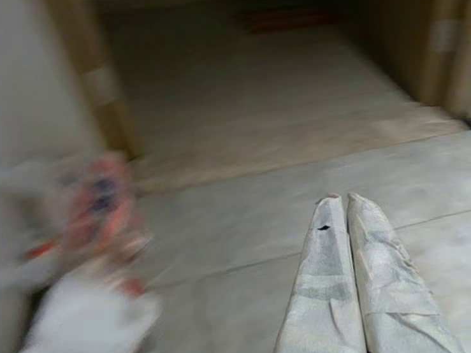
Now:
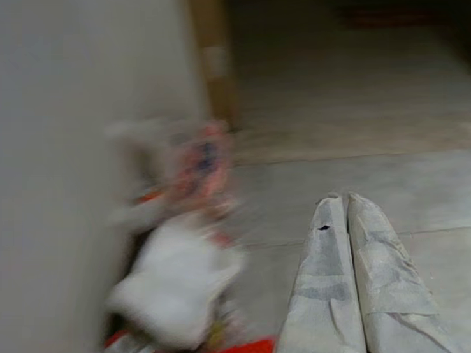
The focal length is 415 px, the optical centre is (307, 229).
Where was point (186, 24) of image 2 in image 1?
[56, 49]
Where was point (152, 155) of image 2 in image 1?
[37, 201]
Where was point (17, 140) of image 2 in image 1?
out of view
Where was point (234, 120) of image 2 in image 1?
[133, 147]
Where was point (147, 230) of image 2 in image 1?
[42, 289]
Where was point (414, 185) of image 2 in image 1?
[333, 193]
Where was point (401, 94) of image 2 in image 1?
[308, 99]
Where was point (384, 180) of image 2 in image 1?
[301, 191]
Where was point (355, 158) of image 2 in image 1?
[269, 172]
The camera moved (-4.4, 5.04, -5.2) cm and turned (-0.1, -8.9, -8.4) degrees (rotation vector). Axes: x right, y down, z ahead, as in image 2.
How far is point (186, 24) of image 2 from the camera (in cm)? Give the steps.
In image 1: (56, 49)
Lens distortion: small
Corrected for the turn = (56, 49) rotated by (0.1, 8.9, 8.4) degrees = (163, 33)
Parallax in x = 163 - 186 = -23 px
Pixels from centre = 163 - 307 = -144 px
Depth = (focal length * move right - pixels from centre * move ahead) / parallax = (415 * (-4.4) - (-144) * (-5.2)) / (-23) = (-1826 - 748.8) / (-23) = -2574.8 / (-23) = 111.9 cm
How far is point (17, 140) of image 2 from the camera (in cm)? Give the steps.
In image 1: out of view, so can't triangulate
Estimated depth ~ 65.2 cm
